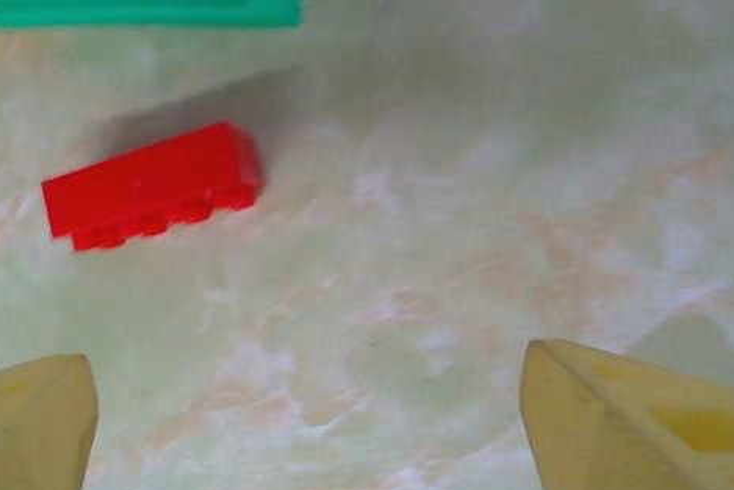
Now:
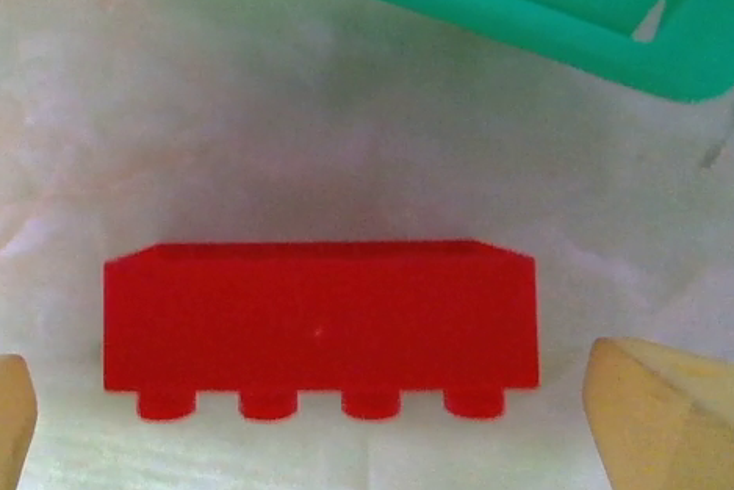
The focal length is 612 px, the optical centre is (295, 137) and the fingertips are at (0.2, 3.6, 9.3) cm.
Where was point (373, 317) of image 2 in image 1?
[162, 168]
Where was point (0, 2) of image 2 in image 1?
out of view
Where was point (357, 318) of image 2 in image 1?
[155, 171]
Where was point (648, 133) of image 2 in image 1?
[330, 50]
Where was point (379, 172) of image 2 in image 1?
[192, 116]
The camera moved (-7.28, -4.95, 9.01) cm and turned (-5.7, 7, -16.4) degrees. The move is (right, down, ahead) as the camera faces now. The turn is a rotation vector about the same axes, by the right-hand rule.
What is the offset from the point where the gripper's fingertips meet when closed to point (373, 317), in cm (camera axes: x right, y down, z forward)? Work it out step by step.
Same point in image 1: (162, 168)
Lens distortion: small
Corrected for the turn = (162, 168) rotated by (5.7, -7, 16.4) degrees = (87, 57)
Parallax in x = 87 - 373 = -286 px
Pixels from centre = 87 - 295 = -208 px
Depth = (focal length * move right - pixels from centre * move ahead) / parallax = (612 * (-7.28) - (-208) * 9.01) / (-286) = (-4455.36 - (-1874.08)) / (-286) = -2581.28 / (-286) = 9.0 cm
Right of the camera = (x - centre x) * depth / focal length = (373 - 295) * 9.0 / 612 = 1.1 cm
Down from the camera = (y - centre y) * depth / focal length = (317 - 137) * 9.0 / 612 = 2.6 cm
Offset = (right, down, depth) - fingertips = (1.1, 2.6, 9.0) - (0.2, 3.6, 9.3) = (0.9, -1.0, -0.3) cm
Between the fingers? yes
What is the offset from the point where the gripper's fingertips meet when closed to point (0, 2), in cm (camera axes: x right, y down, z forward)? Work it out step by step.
Same point in image 1: out of view, so can't triangulate
Estimated depth ≈ 12.6 cm
Right of the camera = (x - centre x) * depth / focal length = (0 - 295) * 12.6 / 612 = -6.1 cm
Down from the camera = (y - centre y) * depth / focal length = (2 - 137) * 12.6 / 612 = -2.8 cm
Offset = (right, down, depth) - fingertips = (-6.1, -2.8, 12.6) - (0.2, 3.6, 9.3) = (-6.3, -6.4, 3.3) cm
Between the fingers? no
